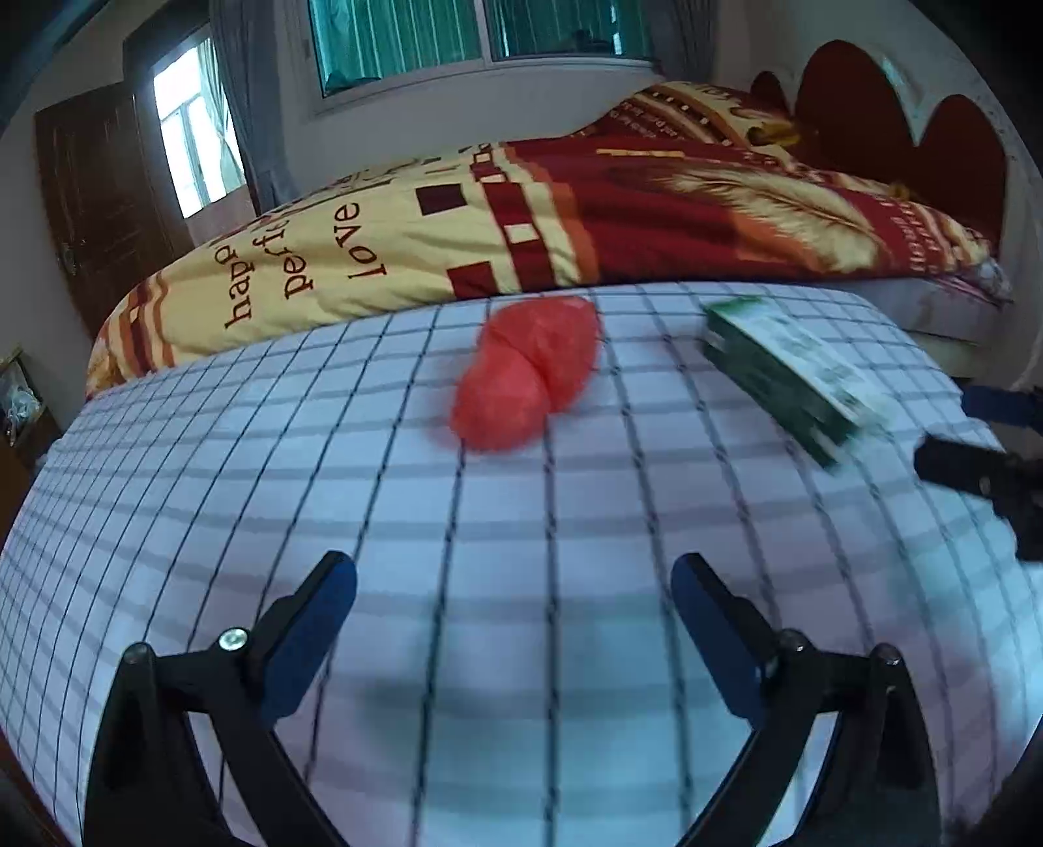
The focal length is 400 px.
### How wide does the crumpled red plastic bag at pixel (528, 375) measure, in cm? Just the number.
5.8

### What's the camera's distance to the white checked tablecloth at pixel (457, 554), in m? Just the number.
0.169

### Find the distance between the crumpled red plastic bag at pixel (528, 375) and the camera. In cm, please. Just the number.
19.1

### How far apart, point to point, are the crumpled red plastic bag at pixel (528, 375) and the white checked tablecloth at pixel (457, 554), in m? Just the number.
0.091

